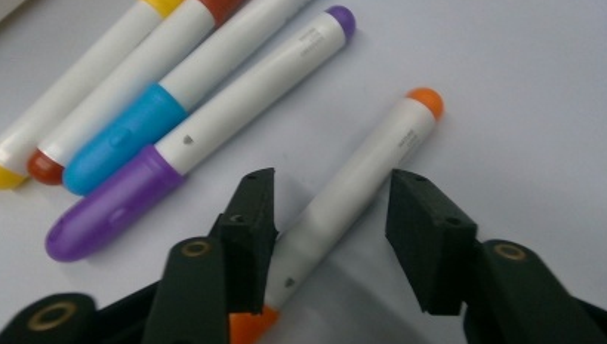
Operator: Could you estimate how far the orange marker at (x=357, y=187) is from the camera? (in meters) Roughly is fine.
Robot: Roughly 0.11 meters from the viewpoint.
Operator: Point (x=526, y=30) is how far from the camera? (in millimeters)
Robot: It's roughly 132 millimeters from the lens.
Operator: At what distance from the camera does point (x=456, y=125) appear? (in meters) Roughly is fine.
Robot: Looks like 0.12 meters.
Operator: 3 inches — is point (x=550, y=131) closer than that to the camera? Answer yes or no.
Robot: no
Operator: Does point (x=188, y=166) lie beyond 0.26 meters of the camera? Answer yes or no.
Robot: no
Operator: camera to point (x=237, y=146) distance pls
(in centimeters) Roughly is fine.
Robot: The depth is 12 centimeters.
